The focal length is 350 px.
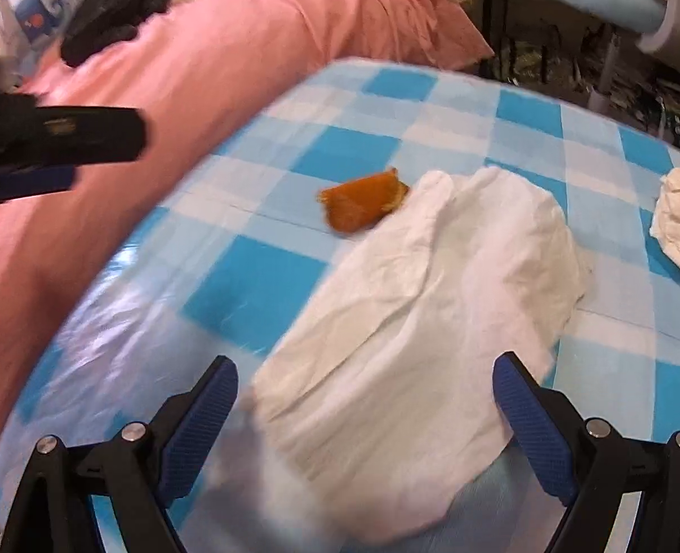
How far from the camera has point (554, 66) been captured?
3.110 feet

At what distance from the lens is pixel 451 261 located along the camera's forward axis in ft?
0.476

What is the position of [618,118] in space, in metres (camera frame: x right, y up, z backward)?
(0.696, 0.398, -0.595)

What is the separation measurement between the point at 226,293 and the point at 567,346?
15.5cm

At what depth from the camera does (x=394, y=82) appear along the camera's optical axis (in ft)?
0.863

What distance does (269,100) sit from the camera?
268mm

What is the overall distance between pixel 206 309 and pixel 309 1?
407 millimetres

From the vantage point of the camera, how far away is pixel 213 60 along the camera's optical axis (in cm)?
25.5

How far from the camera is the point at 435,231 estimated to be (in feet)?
0.485

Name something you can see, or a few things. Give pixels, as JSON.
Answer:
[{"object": "checked tabletop", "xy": [675, 396]}]

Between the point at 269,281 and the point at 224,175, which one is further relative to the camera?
the point at 224,175

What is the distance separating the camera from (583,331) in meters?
0.123

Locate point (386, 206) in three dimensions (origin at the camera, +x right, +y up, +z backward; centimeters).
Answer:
(2.3, 3.5, -16.9)

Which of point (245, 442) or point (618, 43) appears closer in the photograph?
point (245, 442)

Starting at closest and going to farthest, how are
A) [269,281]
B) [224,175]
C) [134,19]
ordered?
1. [269,281]
2. [224,175]
3. [134,19]

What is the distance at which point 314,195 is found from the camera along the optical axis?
190 millimetres

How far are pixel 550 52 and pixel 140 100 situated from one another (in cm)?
138.5

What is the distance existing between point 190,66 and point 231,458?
0.302m
